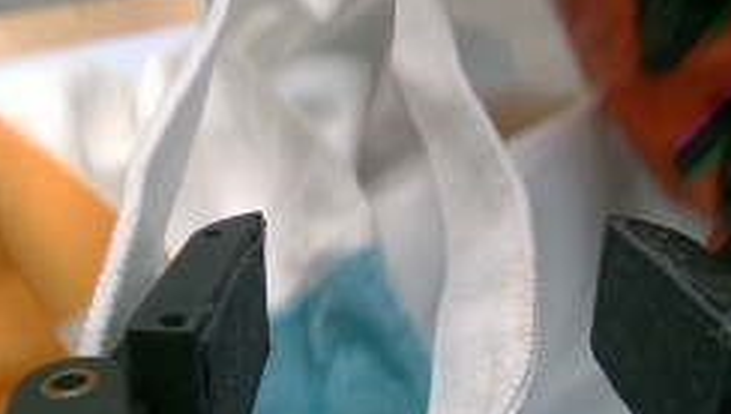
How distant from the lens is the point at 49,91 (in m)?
0.32

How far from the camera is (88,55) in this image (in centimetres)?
34.9

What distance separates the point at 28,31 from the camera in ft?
1.32

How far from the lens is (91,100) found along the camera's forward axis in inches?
12.48

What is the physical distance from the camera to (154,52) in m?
0.36

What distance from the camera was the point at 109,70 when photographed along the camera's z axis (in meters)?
0.34

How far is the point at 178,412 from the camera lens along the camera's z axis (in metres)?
0.07
